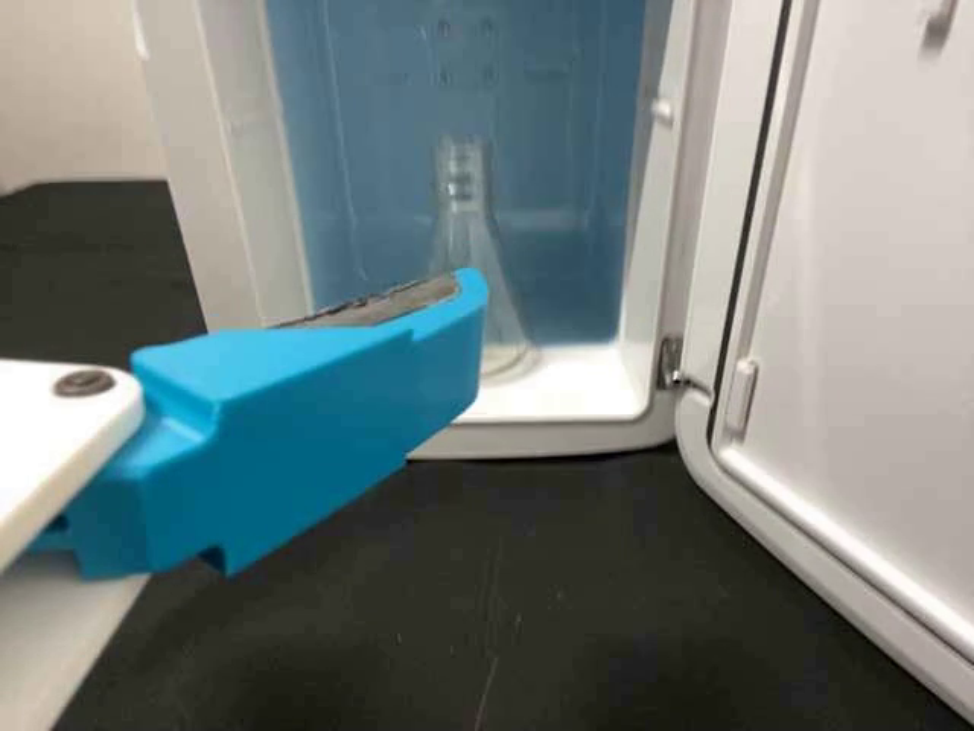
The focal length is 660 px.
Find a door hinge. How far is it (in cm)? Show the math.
Pixel: (671, 379)
Edge pixels: (671, 335), (671, 389)
Span in the image = 389 - 335 = 54 px
Actual span ≈ 2.9 cm
Distance from the camera = focal length · actual span / span in the image = 660 · 2.9 / 54 = 35.4 cm
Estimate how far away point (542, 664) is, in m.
0.27
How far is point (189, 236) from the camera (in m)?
0.32
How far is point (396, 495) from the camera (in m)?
0.36
